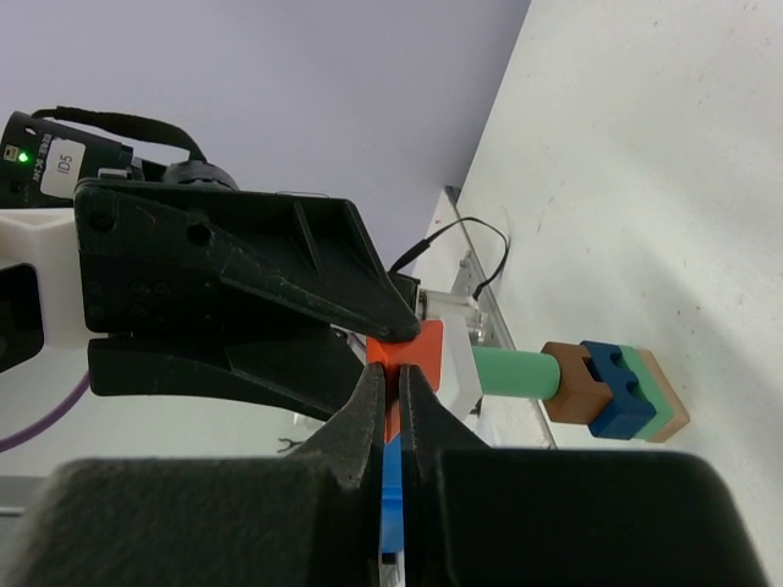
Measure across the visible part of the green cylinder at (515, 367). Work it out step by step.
Physical size ≈ 2.7 cm
Edges: (512, 397), (517, 352)
Apparent size = √((517 − 512)² + (397 − 352)²) = 45 px
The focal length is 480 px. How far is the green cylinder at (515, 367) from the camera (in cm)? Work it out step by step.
Distance = focal length × physical size ÷ apparent size = 480 × 2.7 ÷ 45 = 28.8 cm
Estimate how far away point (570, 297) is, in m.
0.448
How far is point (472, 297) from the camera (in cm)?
61.6
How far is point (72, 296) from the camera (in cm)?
17.9
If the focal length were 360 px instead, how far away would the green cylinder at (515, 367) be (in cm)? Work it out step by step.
Distance = focal length × physical size ÷ apparent size = 360 × 2.7 ÷ 45 = 21.6 cm
